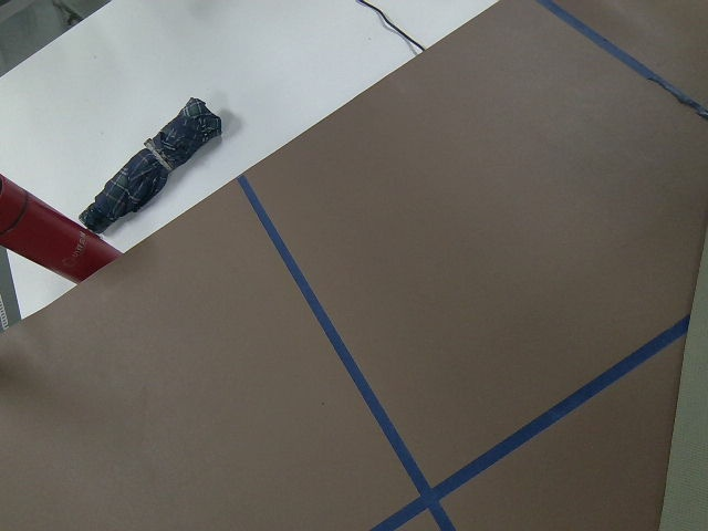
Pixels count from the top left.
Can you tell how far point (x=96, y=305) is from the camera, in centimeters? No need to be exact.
roughly 58 centimeters

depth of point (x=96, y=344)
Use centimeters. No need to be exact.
roughly 56 centimeters

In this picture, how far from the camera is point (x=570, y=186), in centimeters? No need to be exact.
roughly 48 centimeters

